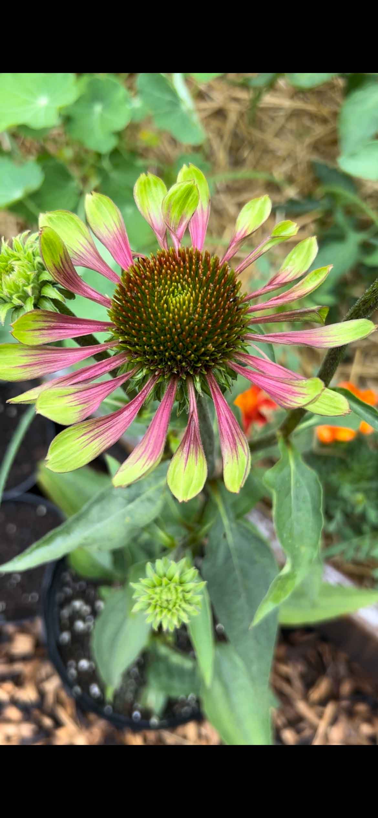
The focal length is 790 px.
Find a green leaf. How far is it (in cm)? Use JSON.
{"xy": [239, 605], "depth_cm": 31.0}
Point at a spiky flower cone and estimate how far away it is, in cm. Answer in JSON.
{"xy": [168, 593], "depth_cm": 26.2}
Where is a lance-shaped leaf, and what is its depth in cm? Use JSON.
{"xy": [292, 522], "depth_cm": 26.6}
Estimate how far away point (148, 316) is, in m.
0.258
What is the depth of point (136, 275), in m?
0.266
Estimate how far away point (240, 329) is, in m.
0.264
